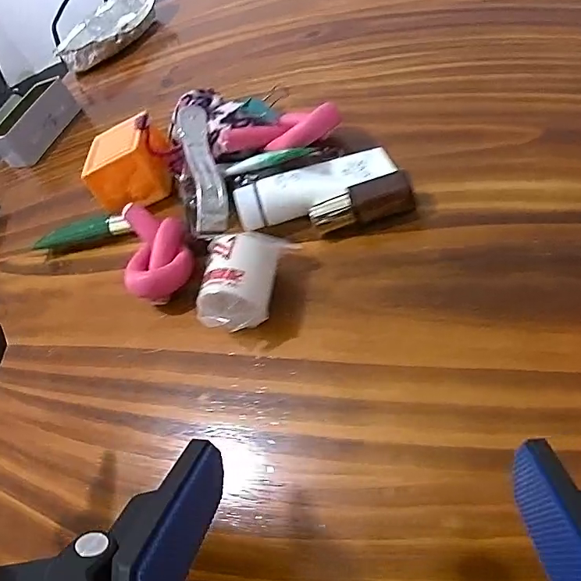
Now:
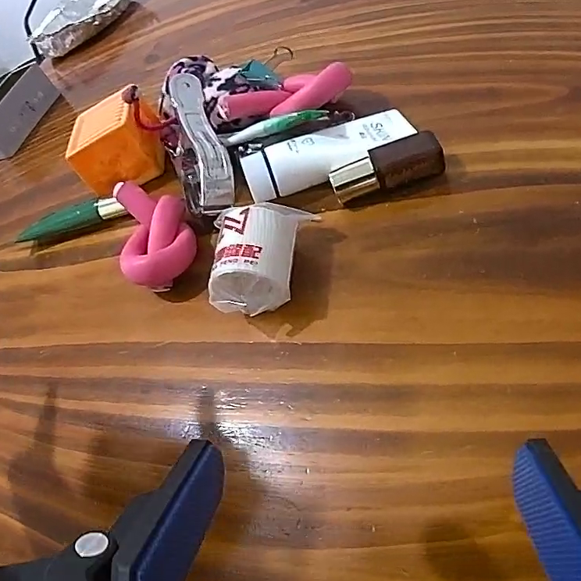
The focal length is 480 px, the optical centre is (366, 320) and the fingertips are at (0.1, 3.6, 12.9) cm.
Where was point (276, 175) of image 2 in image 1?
[264, 206]
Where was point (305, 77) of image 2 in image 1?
[300, 115]
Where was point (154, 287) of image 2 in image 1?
[153, 300]
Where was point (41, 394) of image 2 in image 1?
[46, 388]
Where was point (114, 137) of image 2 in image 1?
[125, 160]
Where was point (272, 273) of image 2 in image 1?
[251, 295]
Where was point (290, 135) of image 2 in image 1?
[281, 169]
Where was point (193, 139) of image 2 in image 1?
[194, 169]
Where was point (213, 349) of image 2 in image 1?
[200, 358]
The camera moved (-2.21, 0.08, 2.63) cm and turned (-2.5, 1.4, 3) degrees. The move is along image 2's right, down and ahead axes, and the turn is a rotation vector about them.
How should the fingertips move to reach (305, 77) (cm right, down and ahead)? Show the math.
In image 1: (300, 115)
Lens distortion: significant, but it mostly cancels in the depth
Corrected for the turn = (300, 115) rotated by (2.5, -1.4, -3) degrees = (275, 93)
Disparity in x = 275 - 305 = -30 px
Pixels from centre = 275 - 366 = -91 px
Depth = (focal length * move right - pixels from centre * move ahead) / disparity = (480 * (-2.21) - (-91) * 2.63) / (-30) = (-1060.8 - (-239.33)) / (-30) = -821.47 / (-30) = 27.4 cm
Right of the camera: about -3.8 cm
Down from the camera: about -15.4 cm
From the fingertips = (right, down, depth) - fingertips = (-3.8, -15.4, 27.4) - (0.1, 3.6, 12.9) = (-3.9, -19.0, 14.5) cm
Between the fingers? no
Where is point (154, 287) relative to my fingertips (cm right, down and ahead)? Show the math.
In image 1: (153, 300)
Lens distortion: too large to triangulate
Estimated depth: about 24.6 cm
Right of the camera: about -11.7 cm
Down from the camera: about -1.8 cm
From the fingertips = (right, down, depth) - fingertips = (-11.7, -1.8, 24.6) - (0.1, 3.6, 12.9) = (-11.8, -5.4, 11.7) cm
Between the fingers? no
